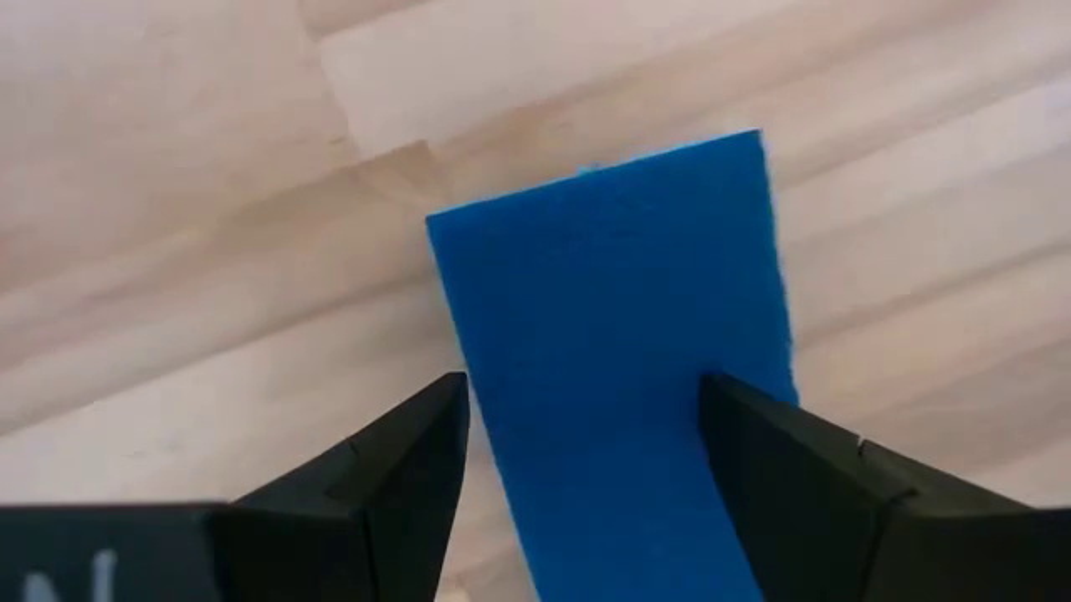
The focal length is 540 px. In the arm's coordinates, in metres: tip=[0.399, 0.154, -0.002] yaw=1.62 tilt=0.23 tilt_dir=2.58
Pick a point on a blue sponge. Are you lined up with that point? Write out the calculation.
Blue sponge: pixel (608, 268)
Going straight down, the gripper lands at: (590, 400)
Gap right in the image ≈ 0.002 m
Gap up in the image ≈ 0.027 m
Image right, in the arm's axes = (cos(yaw), sin(yaw)) = (cos(1.62), sin(1.62)) = (-0.049, 0.999)
Image up, in the arm's axes = (-sin(yaw), cos(yaw)) = (-0.999, -0.049)
Move = gap right × image right + gap up × image up = 0.002 × (-0.049, 0.999) + 0.027 × (-0.999, -0.049) = (-0.027, 0.001) m
Goal = tip + move = (0.399, 0.154) + (-0.027, 0.001) = (0.372, 0.155) m
Distance to move = √((-0.027)² + 0.001²) = 0.027 m
Lined up (within 0.02 m)? 0.027 ≥ 0.02, so no
